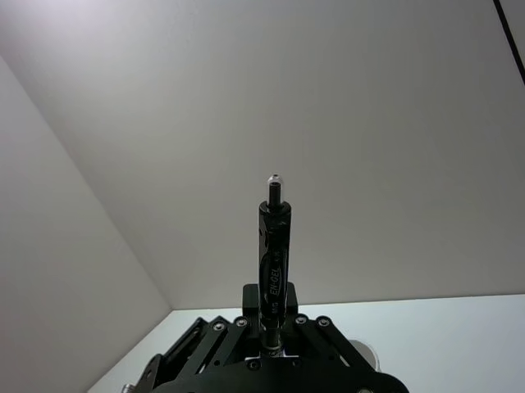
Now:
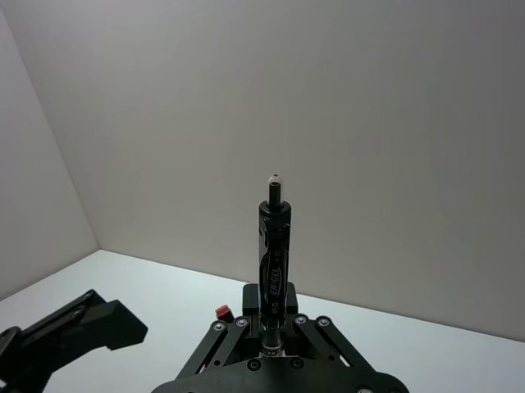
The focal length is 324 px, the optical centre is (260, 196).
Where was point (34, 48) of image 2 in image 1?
[81, 157]
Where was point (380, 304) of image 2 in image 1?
[432, 290]
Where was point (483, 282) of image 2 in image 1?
[516, 243]
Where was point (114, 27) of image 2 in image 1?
[141, 123]
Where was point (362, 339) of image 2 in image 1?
[424, 325]
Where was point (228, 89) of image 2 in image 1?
[244, 144]
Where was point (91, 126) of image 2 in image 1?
[140, 205]
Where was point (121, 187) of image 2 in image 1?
[177, 250]
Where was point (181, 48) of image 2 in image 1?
[198, 123]
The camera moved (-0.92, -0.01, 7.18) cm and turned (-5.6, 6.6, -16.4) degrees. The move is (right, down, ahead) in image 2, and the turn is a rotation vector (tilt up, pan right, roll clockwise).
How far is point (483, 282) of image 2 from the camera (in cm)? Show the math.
Same point in image 1: (516, 243)
Lens distortion: small
Corrected for the turn = (516, 243) rotated by (5.6, -6.6, 16.4) degrees = (440, 268)
Parallax in x = 440 − 483 = -43 px
Pixels from centre = 440 − 260 = 180 px
Depth = (focal length × move right − pixels from centre × move ahead) ÷ parallax = (324 × (-0.92) − 180 × 7.18) ÷ (-43) = (-298.08 − 1292.4) ÷ (-43) = -1590.48 ÷ (-43) = 37.0 cm
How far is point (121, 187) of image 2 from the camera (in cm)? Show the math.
Same point in image 1: (177, 250)
Lens distortion: small
Corrected for the turn = (177, 250) rotated by (5.6, -6.6, 16.4) degrees = (129, 188)
Parallax in x = 129 − 121 = 8 px, too small to triangulate
Estimated depth ≈ 72.4 cm
